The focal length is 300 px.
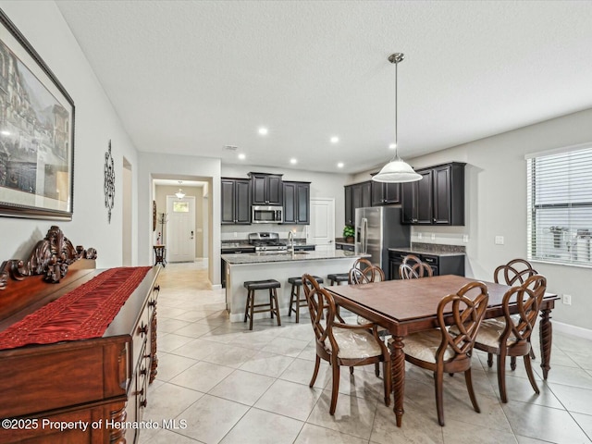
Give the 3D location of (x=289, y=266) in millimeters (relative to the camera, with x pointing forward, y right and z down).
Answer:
(4484, -105, 677)

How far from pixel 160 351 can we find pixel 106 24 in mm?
2964

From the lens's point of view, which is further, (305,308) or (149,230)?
(149,230)

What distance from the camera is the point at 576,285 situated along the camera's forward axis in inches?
145

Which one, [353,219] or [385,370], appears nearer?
[385,370]

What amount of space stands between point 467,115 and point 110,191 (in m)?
4.43

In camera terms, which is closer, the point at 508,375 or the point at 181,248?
the point at 508,375

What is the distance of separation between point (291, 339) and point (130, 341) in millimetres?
2732

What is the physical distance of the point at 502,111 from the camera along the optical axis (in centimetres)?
367

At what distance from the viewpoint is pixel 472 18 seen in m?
2.03

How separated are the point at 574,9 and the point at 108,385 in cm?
323

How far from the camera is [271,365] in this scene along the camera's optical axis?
9.33 feet

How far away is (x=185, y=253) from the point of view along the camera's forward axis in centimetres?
1046

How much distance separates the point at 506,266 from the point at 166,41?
404cm

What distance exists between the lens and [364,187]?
7.24 m

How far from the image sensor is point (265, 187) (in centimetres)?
696

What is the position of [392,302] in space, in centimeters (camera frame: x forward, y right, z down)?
(237, 77, 65)

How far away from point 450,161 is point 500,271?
1986mm

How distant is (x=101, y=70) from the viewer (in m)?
2.69

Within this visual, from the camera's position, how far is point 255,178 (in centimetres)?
685

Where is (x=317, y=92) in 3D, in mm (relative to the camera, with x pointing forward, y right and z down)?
(3150, 230, -1377)

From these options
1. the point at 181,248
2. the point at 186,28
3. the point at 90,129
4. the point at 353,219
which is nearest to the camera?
the point at 186,28

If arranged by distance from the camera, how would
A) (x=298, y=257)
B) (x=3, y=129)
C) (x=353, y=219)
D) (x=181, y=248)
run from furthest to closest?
(x=181, y=248), (x=353, y=219), (x=298, y=257), (x=3, y=129)
